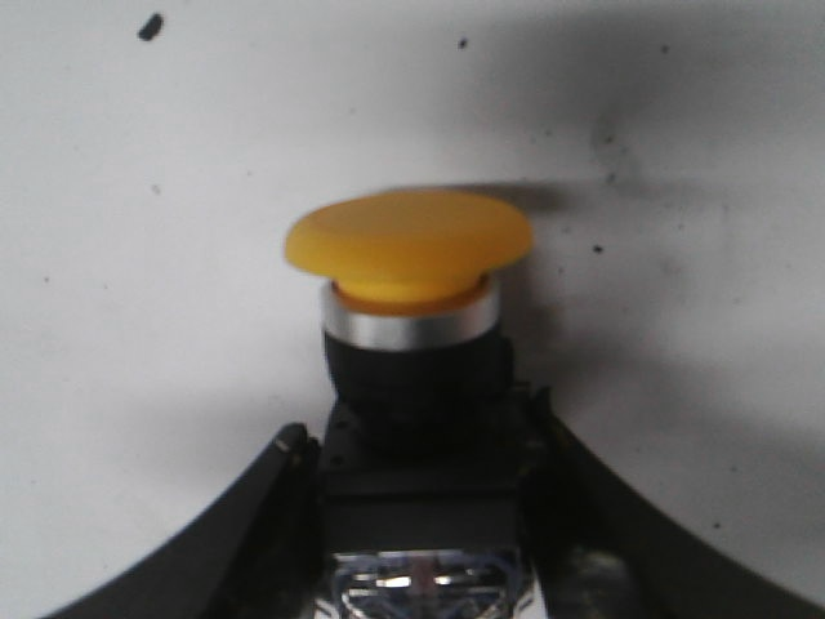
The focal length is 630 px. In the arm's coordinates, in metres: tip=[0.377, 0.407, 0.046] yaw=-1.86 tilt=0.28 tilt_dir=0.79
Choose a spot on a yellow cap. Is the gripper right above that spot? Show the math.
Yellow cap: pixel (400, 248)
Spot straight below the gripper: (425, 468)
Error right in the picture ≈ 0.002 m
Error up in the picture ≈ 0.043 m
Picture right, in the arm's axes = (cos(yaw), sin(yaw)) = (cos(-1.86), sin(-1.86)) = (-0.285, -0.958)
Picture up, in the arm's axes = (-sin(yaw), cos(yaw)) = (0.958, -0.285)
Move = error right × picture right + error up × picture up = 0.002 × (-0.285, -0.958) + 0.043 × (0.958, -0.285) = (0.041, -0.014) m
Goal = tip + move = (0.377, 0.407) + (0.041, -0.014) = (0.418, 0.393) m
Length of the move = √(0.041² + (-0.014)²) = 0.043 m
Lined up (within 0.02 m)? 0.043 ≥ 0.02, so no
